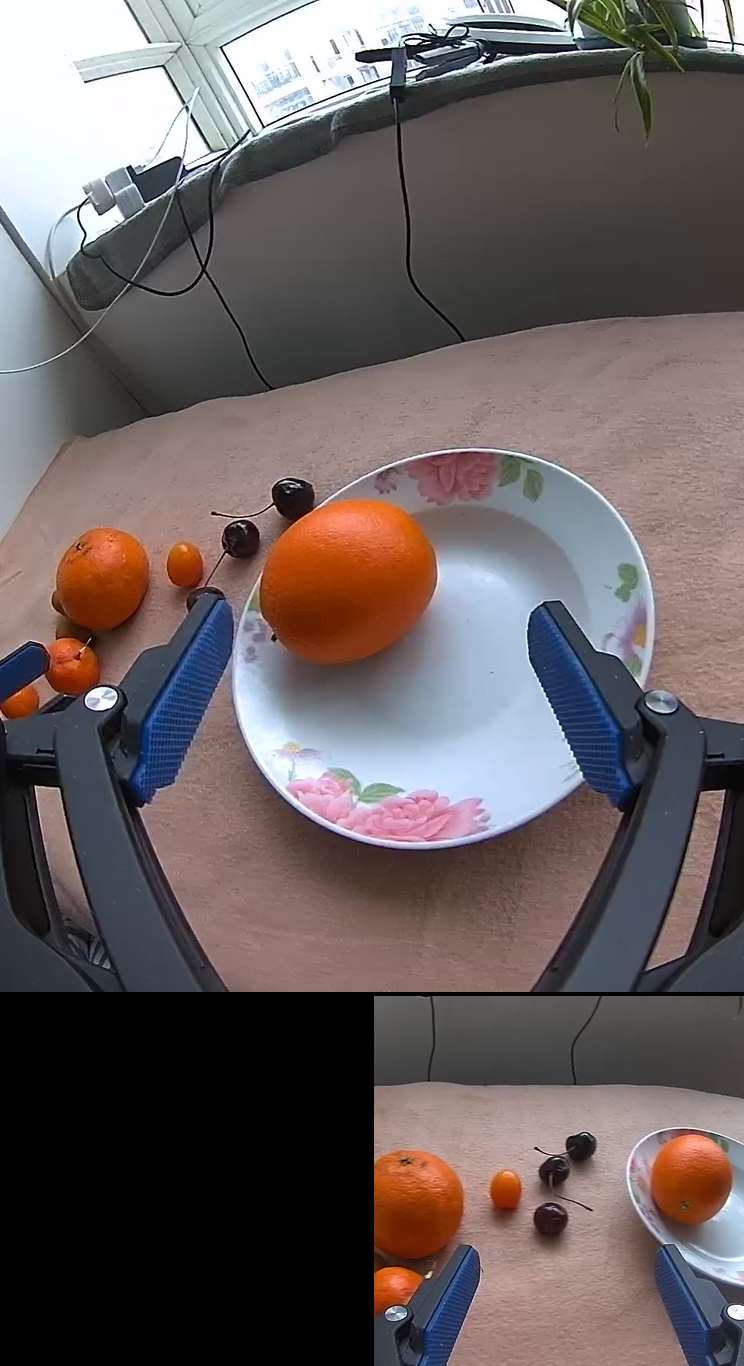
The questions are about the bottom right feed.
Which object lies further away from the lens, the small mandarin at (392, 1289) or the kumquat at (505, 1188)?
The kumquat is further.
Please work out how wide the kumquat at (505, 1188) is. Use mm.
24 millimeters wide.
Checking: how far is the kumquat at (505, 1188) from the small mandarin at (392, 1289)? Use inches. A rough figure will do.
It's about 4 inches.
